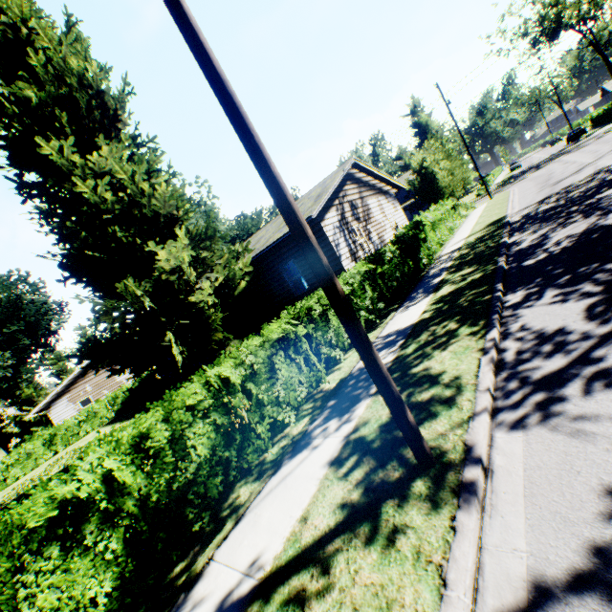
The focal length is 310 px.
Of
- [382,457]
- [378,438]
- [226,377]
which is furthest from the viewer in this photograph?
[226,377]

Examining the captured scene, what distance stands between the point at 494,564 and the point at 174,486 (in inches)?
166

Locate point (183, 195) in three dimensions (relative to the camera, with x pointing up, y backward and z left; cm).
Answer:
(516, -1429, 574)

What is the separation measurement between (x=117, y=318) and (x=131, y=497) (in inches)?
331

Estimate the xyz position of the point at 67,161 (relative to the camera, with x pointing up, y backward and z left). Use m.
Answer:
(5.35, -11.30, 8.81)

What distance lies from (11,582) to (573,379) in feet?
22.4

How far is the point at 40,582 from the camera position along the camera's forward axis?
11.3 ft

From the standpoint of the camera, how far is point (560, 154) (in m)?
37.6

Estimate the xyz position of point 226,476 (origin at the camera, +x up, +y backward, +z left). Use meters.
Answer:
(-3.02, -5.42, 1.41)

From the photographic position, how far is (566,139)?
48.9 meters

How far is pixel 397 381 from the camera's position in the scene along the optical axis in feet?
19.4

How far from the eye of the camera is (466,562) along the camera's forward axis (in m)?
2.49

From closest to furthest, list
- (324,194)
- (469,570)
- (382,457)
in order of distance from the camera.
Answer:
1. (469,570)
2. (382,457)
3. (324,194)

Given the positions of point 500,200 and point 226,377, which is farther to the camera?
point 500,200

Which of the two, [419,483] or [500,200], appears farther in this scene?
[500,200]

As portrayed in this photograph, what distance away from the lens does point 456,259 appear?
514 inches

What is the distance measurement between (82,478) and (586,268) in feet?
31.4

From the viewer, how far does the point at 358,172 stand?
17172mm

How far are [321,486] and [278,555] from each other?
3.16ft

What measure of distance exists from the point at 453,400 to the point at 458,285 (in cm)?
602

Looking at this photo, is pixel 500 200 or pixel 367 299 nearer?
pixel 367 299

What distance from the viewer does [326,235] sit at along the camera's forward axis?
41.5 ft

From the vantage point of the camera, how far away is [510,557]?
2.47 m
